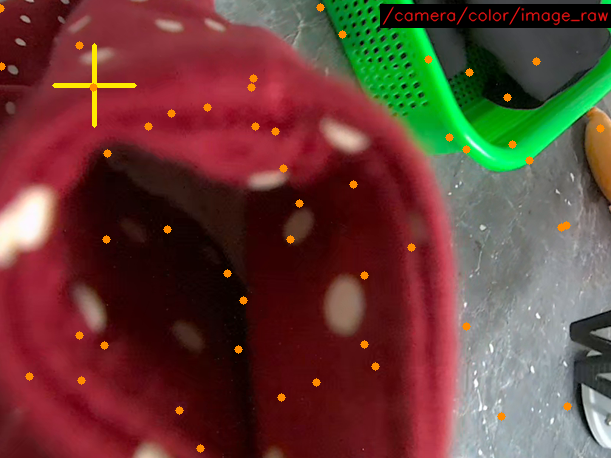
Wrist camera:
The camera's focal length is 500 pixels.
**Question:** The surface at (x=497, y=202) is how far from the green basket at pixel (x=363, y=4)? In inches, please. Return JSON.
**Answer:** {"result_in": 9.3}

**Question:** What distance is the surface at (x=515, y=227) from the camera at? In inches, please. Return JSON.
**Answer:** {"result_in": 19.4}

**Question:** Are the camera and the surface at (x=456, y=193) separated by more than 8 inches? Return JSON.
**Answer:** {"result": true}

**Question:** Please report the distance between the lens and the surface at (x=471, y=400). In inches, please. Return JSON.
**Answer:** {"result_in": 16.2}

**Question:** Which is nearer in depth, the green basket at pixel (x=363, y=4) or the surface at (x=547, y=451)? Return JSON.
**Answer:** {"result": "green basket at pixel (x=363, y=4)"}

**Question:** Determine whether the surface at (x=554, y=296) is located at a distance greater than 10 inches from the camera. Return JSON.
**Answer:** {"result": true}

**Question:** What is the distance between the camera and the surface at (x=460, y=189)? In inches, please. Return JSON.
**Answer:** {"result_in": 17.9}

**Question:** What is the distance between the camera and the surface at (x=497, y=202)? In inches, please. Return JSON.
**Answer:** {"result_in": 19.0}

